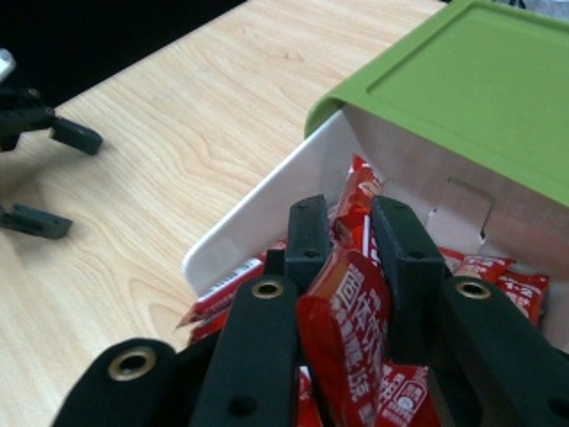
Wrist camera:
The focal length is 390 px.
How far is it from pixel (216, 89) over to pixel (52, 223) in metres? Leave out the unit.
0.205
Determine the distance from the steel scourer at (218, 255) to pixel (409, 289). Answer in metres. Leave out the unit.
Not in this picture
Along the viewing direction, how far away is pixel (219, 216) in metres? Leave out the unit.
0.308
